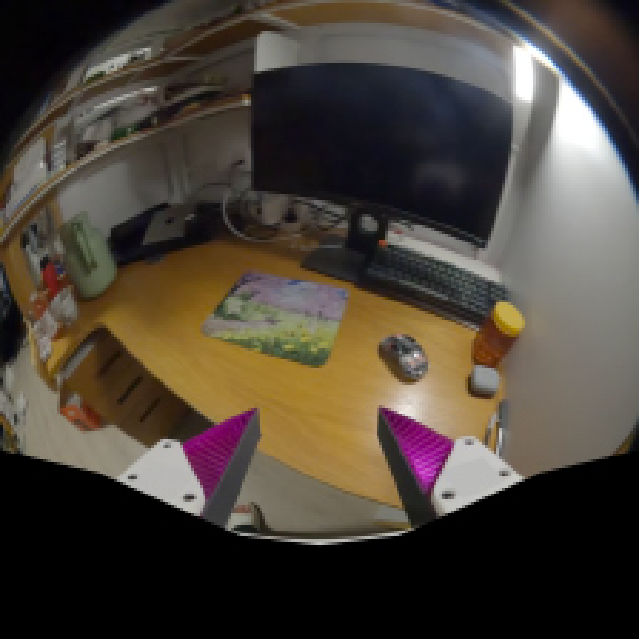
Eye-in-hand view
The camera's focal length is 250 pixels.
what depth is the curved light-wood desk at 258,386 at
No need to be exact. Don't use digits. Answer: forty centimetres
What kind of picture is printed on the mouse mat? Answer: It has a colourful outdoor scene with yellow flowers and green grass.
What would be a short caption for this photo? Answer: Gripper facing a computer desk
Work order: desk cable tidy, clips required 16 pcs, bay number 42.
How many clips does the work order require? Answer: 16 pcs
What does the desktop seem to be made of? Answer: The desktop seems to be made of wood or a wood-look board.
